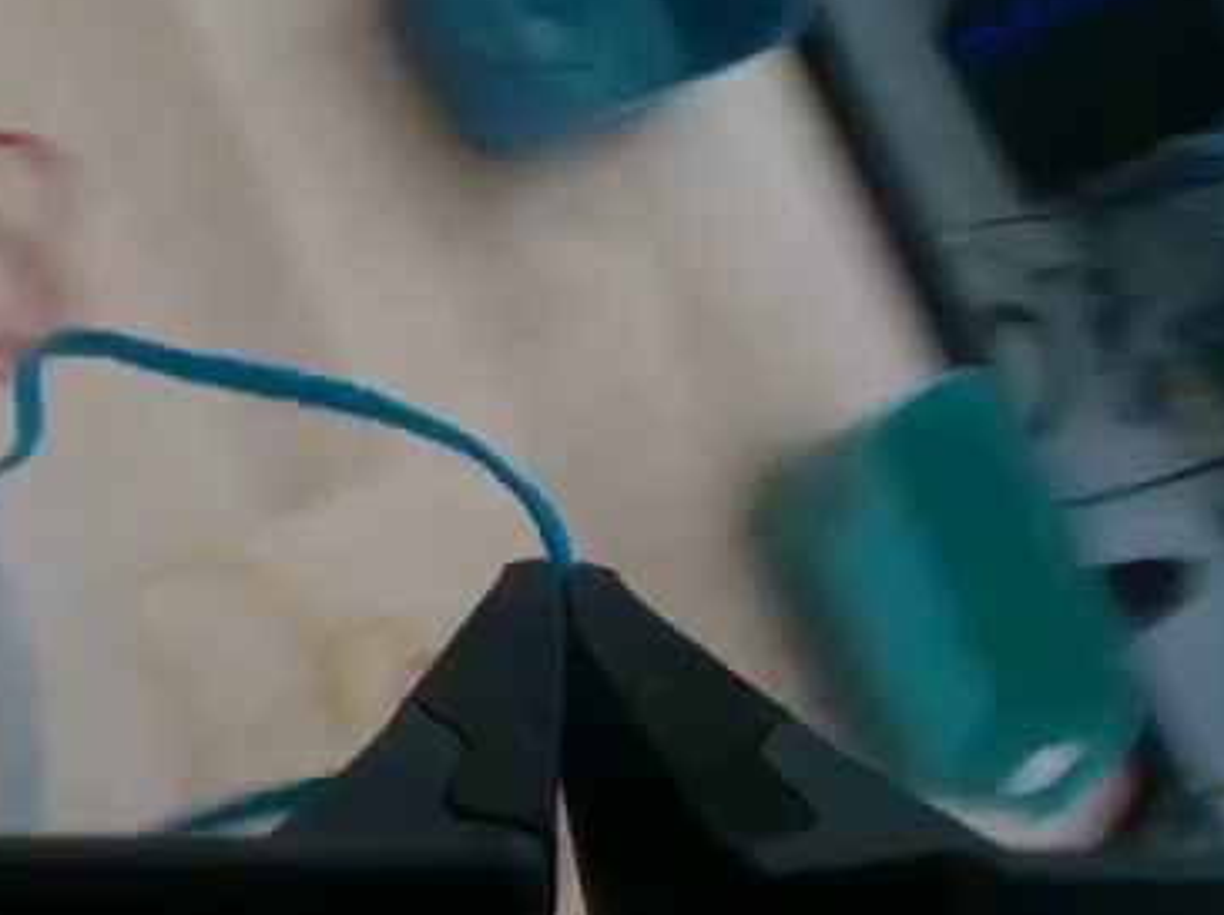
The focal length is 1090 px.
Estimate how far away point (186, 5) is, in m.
0.349
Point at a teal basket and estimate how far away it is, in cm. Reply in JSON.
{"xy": [954, 615], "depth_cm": 46.0}
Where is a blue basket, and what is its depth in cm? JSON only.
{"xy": [575, 11], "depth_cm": 44.3}
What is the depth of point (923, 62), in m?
2.335
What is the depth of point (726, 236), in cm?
46.3
